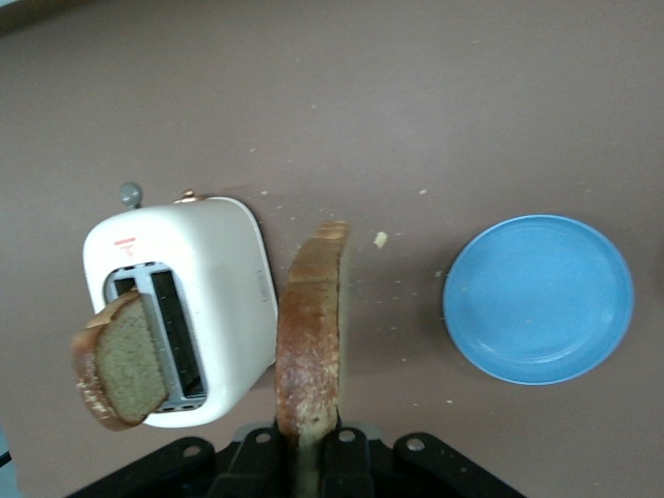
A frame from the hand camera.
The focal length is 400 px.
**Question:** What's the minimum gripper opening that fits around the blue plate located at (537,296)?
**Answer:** I'd put it at 200 millimeters.

